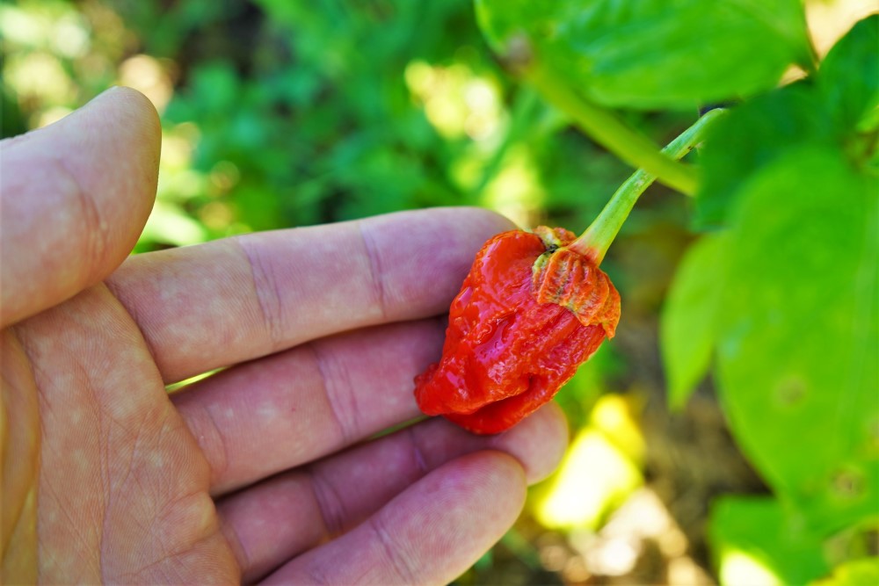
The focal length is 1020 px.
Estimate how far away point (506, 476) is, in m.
0.223
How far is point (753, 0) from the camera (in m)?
0.184
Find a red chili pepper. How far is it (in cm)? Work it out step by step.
Position in the image: (519, 329)
Endpoints: (448, 419), (578, 254)
Size in the image = √((578 − 448)² + (419 − 254)²) = 210 px
True size ≈ 4.1 cm
Distance from the camera = focal length × true size / size in the image = 1020 × 4.1 / 210 = 19.9 cm
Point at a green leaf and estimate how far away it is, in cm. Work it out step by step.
Position in the image: (691, 317)
Endpoints: (673, 407), (710, 235)
Size in the image = √((710 − 673)² + (407 − 235)²) = 176 px
True size ≈ 3.9 cm
Distance from the camera = focal length × true size / size in the image = 1020 × 3.9 / 176 = 22.6 cm
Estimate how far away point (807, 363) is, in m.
0.154
